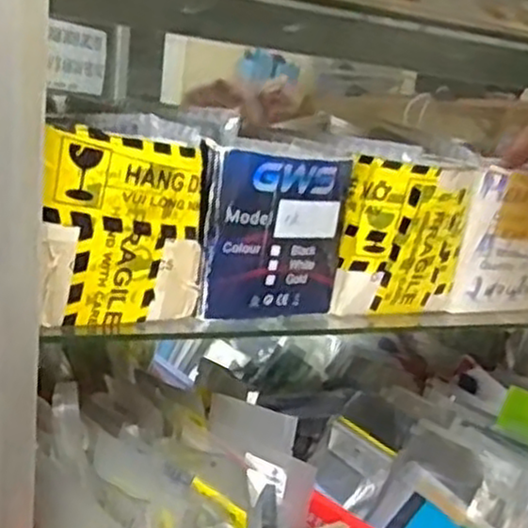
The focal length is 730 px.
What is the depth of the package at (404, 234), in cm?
45.4
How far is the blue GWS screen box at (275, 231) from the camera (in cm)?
41.3
